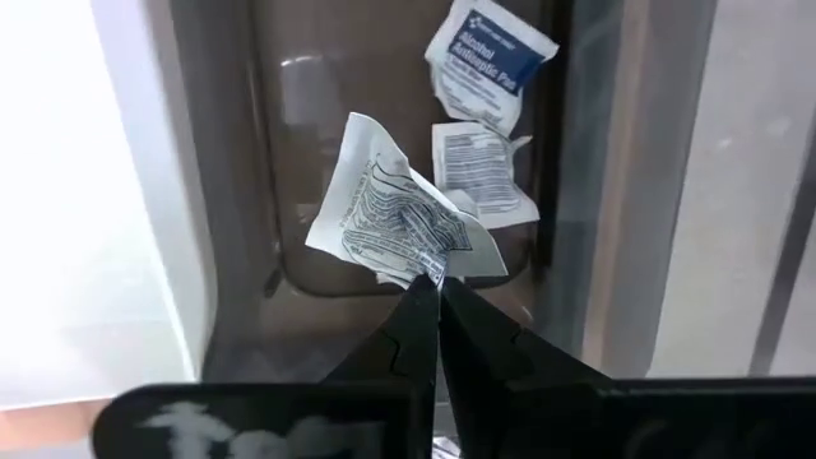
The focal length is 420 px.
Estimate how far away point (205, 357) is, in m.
0.126
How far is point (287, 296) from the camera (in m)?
0.202
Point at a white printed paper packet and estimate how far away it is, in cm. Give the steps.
Position in the image: (486, 52)
Endpoints: (433, 37), (522, 87)
Size in pixels = √((522 − 433)² + (87 − 37)²) = 102 px
Actual size ≈ 4.2 cm
Distance = focal length × actual size ÷ size in pixels = 420 × 4.2 ÷ 102 = 17.3 cm
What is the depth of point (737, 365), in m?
0.258
